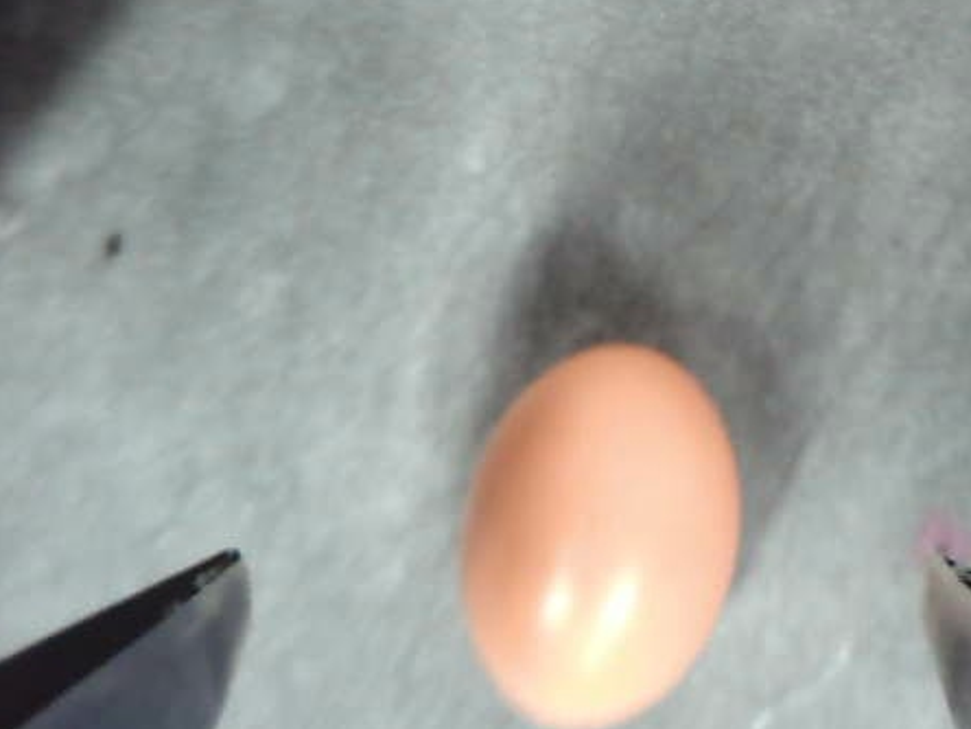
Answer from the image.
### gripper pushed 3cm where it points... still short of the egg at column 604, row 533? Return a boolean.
false

